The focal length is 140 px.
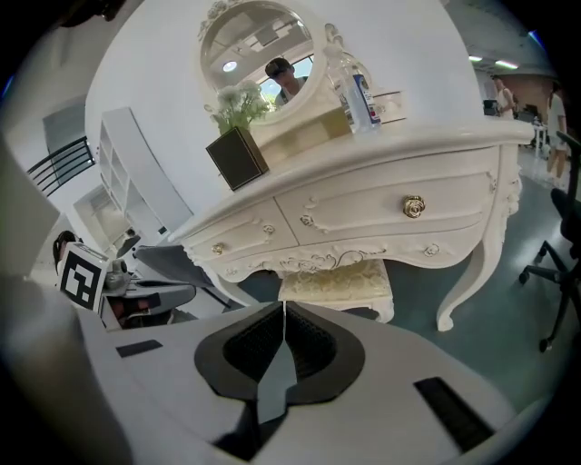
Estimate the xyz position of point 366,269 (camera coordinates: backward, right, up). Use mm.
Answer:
(-369, 220, -105)

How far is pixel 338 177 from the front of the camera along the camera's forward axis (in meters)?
0.145

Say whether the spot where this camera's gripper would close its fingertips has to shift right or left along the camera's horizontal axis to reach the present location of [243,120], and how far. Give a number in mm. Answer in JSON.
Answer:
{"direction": "left", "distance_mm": 103}

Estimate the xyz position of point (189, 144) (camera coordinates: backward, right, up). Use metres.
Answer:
(-0.544, -0.524, 0.457)

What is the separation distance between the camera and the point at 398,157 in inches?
4.26

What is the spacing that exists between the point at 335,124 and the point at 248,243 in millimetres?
413

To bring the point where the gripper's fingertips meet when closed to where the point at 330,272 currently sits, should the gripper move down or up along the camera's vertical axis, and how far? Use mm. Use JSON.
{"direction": "down", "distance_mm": 70}

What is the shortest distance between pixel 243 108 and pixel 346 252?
37.3cm

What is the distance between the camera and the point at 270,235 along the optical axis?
24.9cm

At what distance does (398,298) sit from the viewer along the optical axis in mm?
568

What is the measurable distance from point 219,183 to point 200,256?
17.32 inches

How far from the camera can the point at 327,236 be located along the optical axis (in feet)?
0.721

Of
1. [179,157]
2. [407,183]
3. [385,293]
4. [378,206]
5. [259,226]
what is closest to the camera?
[407,183]

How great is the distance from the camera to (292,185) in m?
0.166

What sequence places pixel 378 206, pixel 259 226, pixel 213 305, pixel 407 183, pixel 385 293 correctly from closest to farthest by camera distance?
1. pixel 407 183
2. pixel 378 206
3. pixel 259 226
4. pixel 385 293
5. pixel 213 305

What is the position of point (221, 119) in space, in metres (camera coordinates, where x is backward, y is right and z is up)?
(-0.244, -0.161, 0.263)

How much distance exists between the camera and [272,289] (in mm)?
961

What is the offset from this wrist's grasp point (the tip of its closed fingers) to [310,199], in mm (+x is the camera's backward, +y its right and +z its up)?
(-72, 32, 98)

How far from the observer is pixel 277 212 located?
0.210m

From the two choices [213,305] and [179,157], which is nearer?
[179,157]

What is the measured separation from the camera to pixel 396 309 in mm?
541

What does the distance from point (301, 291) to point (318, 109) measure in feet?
1.827

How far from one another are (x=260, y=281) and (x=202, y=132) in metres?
1.041

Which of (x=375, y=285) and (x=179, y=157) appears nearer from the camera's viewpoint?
(x=375, y=285)

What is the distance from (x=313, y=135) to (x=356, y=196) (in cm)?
34.4

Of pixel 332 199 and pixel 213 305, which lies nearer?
pixel 332 199

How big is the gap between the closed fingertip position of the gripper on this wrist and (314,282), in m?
0.335
